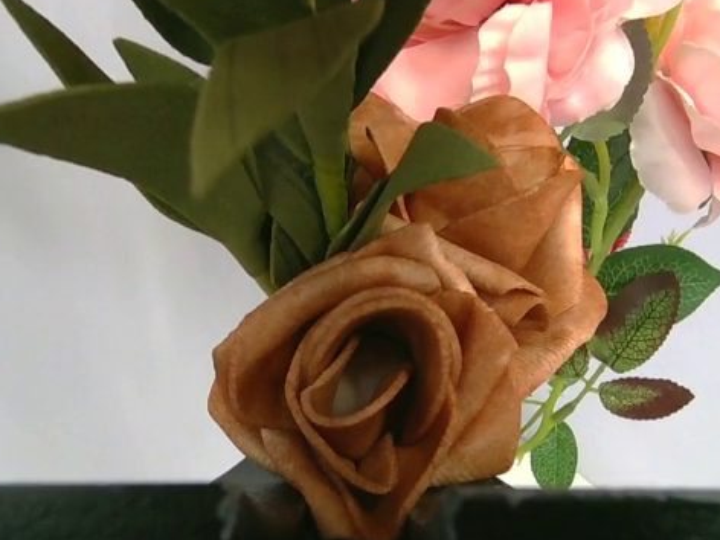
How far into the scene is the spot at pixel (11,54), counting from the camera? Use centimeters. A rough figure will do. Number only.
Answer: 24
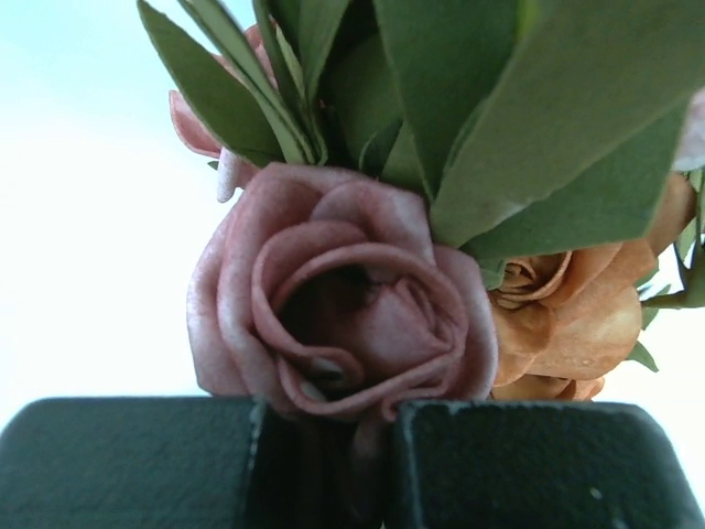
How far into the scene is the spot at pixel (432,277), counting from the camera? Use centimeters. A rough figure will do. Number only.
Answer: 8
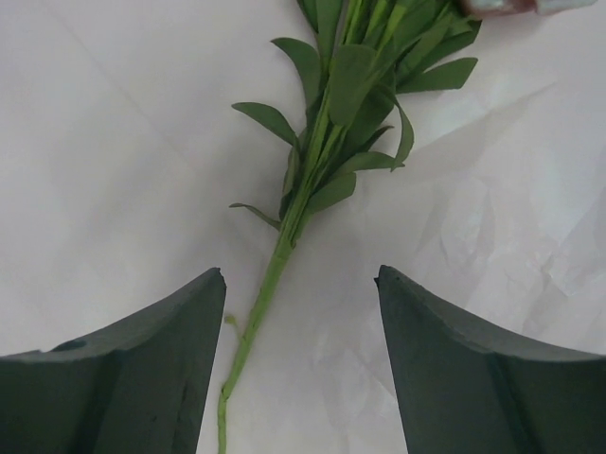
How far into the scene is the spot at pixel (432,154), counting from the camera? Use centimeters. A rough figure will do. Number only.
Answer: 15
